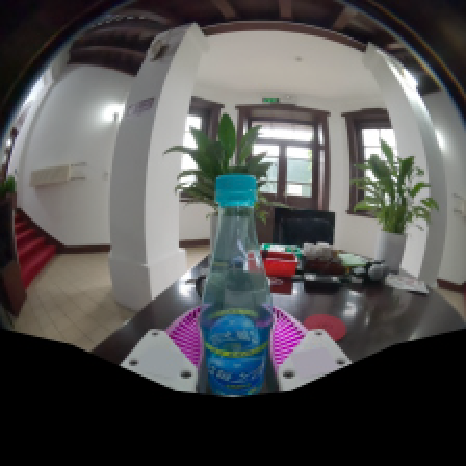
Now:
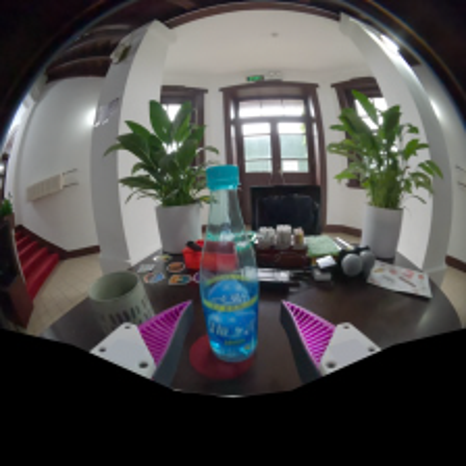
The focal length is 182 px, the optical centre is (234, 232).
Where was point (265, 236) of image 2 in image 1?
[310, 250]
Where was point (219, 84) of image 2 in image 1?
[236, 101]
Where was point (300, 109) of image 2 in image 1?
[309, 135]
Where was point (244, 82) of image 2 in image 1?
[260, 102]
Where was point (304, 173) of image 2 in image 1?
[307, 198]
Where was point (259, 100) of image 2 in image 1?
[271, 122]
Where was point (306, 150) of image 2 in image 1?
[311, 176]
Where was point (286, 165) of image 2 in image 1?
[290, 188]
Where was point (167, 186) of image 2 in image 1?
hidden
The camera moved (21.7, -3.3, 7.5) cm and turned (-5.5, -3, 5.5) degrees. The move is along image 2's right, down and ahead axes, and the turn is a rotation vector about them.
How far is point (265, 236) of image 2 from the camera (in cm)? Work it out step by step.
Same point in image 1: (310, 250)
Lens distortion: too large to triangulate
Depth ≈ 51.7 cm
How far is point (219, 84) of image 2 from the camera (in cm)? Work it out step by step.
Same point in image 1: (236, 101)
Lens distortion: too large to triangulate
Depth ≈ 279.9 cm
